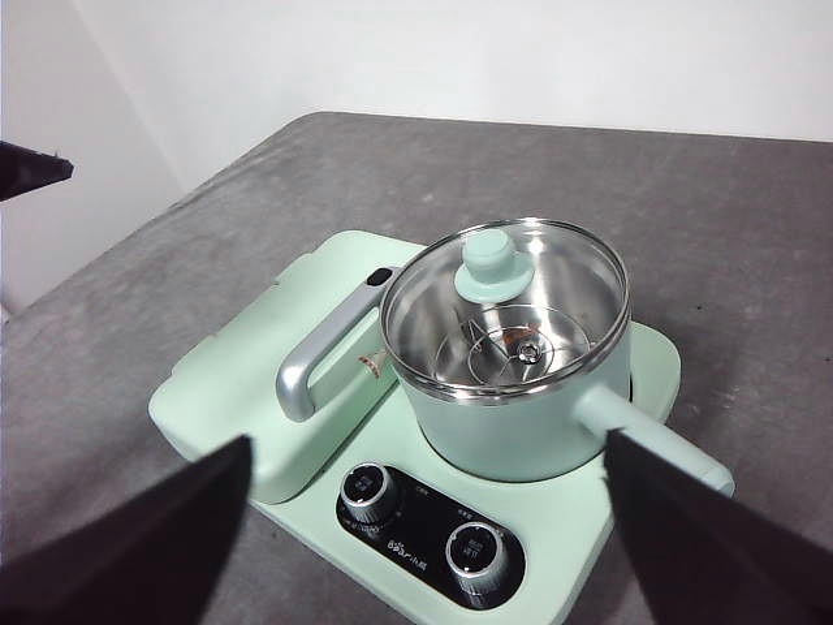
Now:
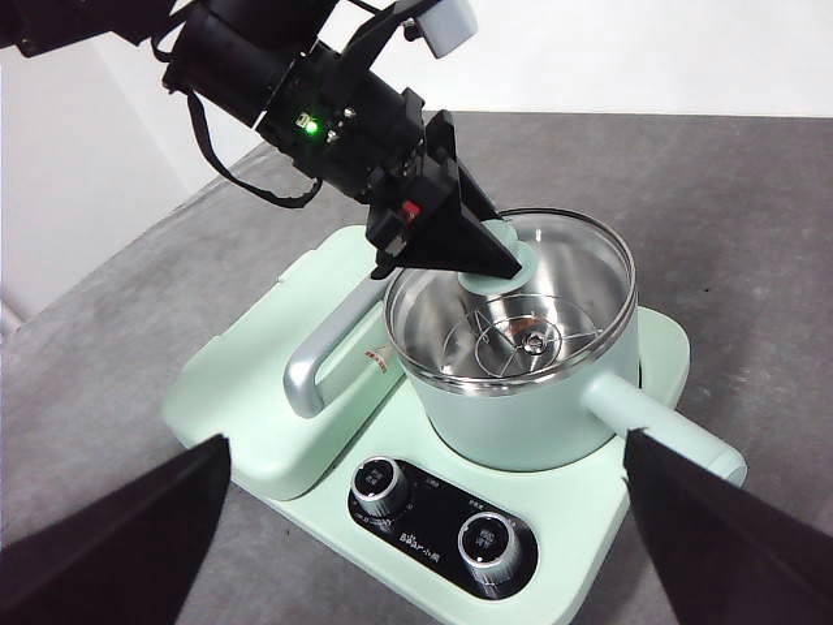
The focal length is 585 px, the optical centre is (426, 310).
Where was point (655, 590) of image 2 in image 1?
[639, 604]
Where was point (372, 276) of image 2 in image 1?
[369, 282]
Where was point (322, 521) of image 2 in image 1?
[309, 526]
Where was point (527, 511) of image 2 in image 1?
[516, 521]
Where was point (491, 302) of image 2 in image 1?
[486, 312]
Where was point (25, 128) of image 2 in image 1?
[22, 119]
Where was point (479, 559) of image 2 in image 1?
[466, 569]
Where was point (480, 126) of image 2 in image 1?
[480, 136]
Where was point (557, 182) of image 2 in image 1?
[554, 195]
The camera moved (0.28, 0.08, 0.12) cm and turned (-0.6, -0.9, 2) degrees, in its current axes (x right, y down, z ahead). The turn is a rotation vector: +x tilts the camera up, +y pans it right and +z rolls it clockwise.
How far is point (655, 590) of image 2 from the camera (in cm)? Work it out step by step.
Same point in image 1: (639, 604)
Lens distortion: small
Corrected for the turn = (639, 604) rotated by (0.6, 0.9, -2) degrees = (658, 590)
Shift in x = 658 − 655 = 3 px, too small to triangulate
Depth by eye ≈ 34.9 cm
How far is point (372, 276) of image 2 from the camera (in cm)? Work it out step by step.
Same point in image 1: (369, 282)
Lens distortion: small
Corrected for the turn = (369, 282) rotated by (0.6, 0.9, -2) degrees = (377, 278)
Shift in x = 377 − 372 = 5 px, too small to triangulate
Depth by eye ≈ 43.7 cm
